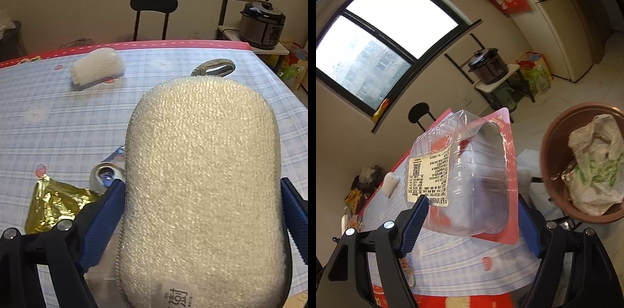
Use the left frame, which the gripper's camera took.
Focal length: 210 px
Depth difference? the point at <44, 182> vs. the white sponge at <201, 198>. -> 0.227 metres
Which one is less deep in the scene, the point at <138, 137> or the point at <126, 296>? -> The point at <126, 296>
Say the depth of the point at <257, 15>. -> 0.900 metres
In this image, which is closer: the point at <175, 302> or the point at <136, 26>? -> The point at <175, 302>
